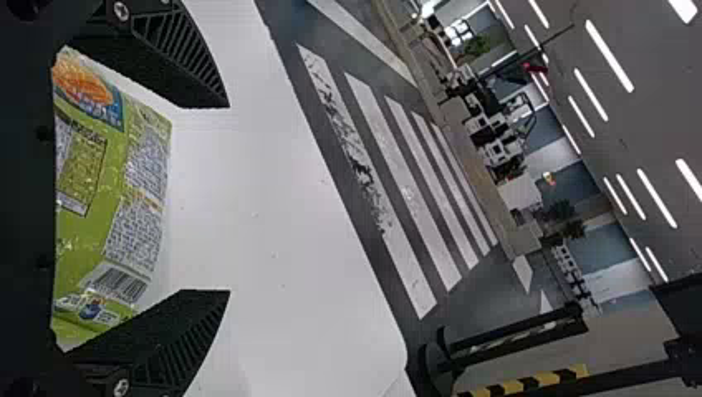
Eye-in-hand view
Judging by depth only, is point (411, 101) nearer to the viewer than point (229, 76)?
nope
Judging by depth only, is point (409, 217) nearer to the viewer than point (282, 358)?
nope
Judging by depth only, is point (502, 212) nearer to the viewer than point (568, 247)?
yep
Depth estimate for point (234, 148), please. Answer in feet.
Roughly 1.5 ft from the viewpoint.
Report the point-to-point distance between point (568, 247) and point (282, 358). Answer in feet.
Straight line: 49.7 ft.
